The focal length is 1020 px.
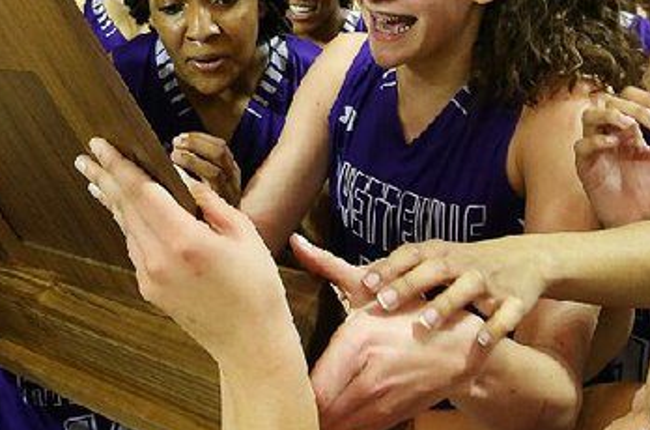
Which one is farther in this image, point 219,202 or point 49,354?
point 49,354

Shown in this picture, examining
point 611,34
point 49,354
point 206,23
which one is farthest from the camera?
point 206,23

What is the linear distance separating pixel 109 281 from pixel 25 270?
0.23 m

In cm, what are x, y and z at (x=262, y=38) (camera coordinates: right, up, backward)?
(-13, 36, -209)

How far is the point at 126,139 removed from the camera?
739mm

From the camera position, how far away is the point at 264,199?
5.60 ft

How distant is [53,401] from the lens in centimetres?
162

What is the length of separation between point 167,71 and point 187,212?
1.29 m

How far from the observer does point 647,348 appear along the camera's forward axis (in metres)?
1.63

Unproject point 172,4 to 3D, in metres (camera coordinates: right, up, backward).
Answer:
(-0.29, 0.40, -1.94)

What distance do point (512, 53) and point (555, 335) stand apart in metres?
0.49

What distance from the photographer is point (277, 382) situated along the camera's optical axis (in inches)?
29.6

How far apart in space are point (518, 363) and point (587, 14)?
2.33ft

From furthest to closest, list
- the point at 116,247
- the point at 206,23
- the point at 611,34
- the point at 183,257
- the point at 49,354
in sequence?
the point at 206,23 → the point at 611,34 → the point at 49,354 → the point at 116,247 → the point at 183,257

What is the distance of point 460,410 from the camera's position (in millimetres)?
1220

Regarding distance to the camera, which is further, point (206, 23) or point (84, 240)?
point (206, 23)

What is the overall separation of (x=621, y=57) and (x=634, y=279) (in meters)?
0.54

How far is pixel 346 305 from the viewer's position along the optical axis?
1001 millimetres

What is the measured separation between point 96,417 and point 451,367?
822mm

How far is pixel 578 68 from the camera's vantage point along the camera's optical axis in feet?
4.83

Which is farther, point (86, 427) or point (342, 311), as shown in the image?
point (86, 427)

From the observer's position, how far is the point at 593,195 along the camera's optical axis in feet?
4.28

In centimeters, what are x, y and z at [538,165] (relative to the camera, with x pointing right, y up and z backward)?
(30, 7, -143)
